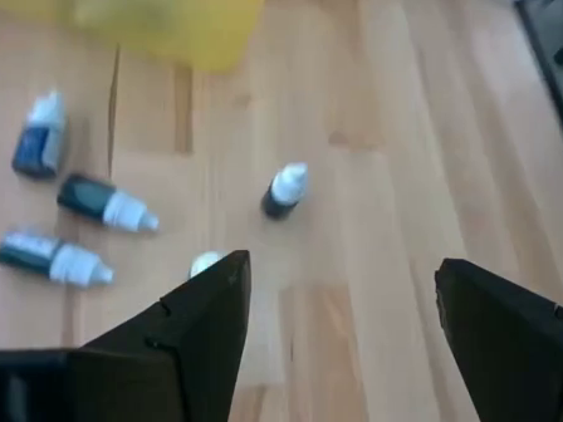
To aim at the yellow tray located at (177, 14), where should the TCP go, across and up or down? (in meters) Number only. Use signs: + is right and up.

(-0.08, +0.08)

What's the approach distance from the fingertips to the yellow tray located at (177, 14)? (in meters) Number only.

0.14

If you want to line up with the white-capped bottle located at (284, 195), is it a left or a right move?

left

